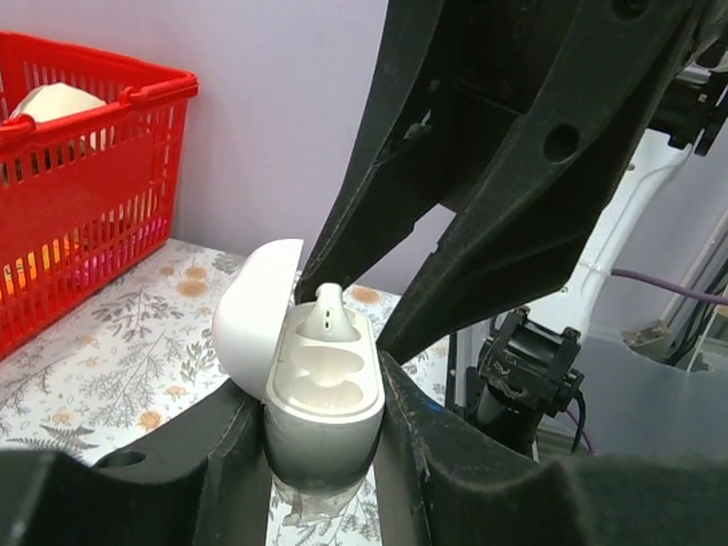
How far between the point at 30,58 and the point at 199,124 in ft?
0.823

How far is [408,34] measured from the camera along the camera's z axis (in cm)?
15.7

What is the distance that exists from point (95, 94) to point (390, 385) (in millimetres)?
758

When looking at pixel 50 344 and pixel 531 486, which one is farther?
pixel 50 344

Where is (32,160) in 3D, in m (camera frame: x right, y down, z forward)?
(-0.299, -0.102, 0.457)

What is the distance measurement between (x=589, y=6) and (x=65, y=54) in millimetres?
771

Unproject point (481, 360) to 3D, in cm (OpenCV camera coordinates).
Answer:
(11.1, 8.3, 50.3)

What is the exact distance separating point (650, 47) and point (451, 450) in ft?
0.332

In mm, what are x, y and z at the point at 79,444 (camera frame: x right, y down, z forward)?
(-254, 153, 444)

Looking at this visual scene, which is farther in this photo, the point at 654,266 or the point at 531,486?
the point at 654,266

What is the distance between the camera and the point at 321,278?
168 millimetres

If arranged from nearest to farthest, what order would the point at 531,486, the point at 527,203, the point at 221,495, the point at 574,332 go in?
the point at 531,486 < the point at 221,495 < the point at 527,203 < the point at 574,332

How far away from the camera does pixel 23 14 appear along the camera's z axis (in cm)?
70.5

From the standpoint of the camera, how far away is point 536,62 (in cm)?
14.5

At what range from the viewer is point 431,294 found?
150mm

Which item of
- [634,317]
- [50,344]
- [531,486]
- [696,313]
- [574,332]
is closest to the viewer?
[531,486]

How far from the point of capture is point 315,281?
16.6 cm

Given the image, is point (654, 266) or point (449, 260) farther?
point (654, 266)

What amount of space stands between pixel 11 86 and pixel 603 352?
2.992 ft

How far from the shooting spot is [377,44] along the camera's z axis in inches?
25.87

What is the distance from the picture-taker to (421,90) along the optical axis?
16.1 cm

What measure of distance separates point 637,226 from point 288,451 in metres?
0.726

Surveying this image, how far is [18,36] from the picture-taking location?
70.1 cm
